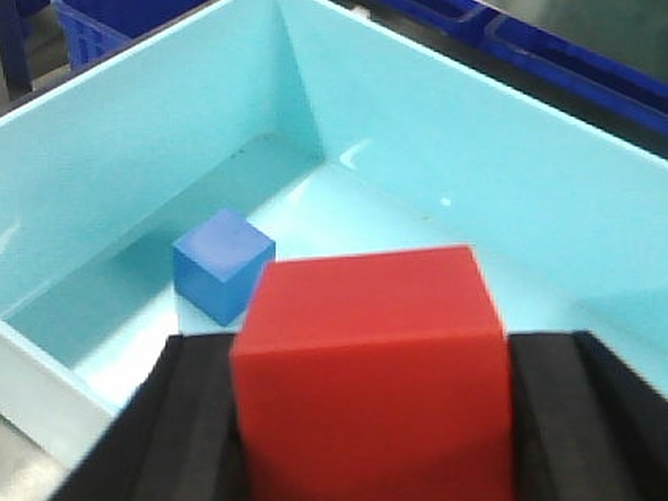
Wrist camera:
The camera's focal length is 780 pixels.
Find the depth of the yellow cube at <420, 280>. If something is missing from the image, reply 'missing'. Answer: missing
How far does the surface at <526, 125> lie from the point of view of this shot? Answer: 36.2 cm
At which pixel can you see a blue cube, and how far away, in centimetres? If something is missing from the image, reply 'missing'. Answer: <219, 263>, 36.5 cm
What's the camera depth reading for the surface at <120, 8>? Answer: 102.2 cm
